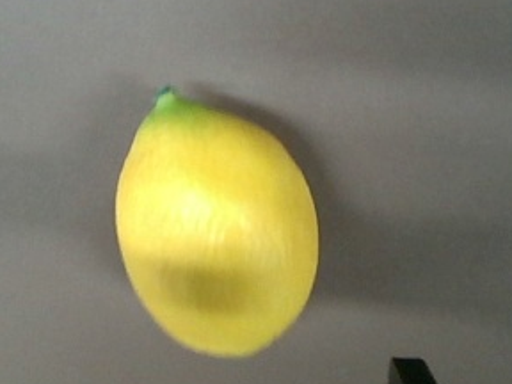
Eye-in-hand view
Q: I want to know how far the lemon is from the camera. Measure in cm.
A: About 20.2 cm.
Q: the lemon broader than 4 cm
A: Yep.
